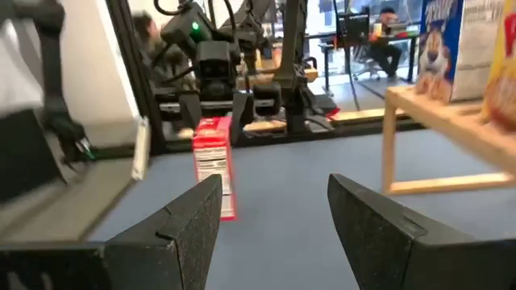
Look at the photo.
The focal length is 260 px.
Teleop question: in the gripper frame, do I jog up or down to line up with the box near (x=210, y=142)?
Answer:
down
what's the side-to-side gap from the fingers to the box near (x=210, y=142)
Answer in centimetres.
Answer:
left by 6.1
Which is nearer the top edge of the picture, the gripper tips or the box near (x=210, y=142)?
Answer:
the box near (x=210, y=142)
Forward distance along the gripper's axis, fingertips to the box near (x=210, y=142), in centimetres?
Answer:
17.9
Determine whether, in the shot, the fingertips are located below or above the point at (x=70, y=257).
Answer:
above
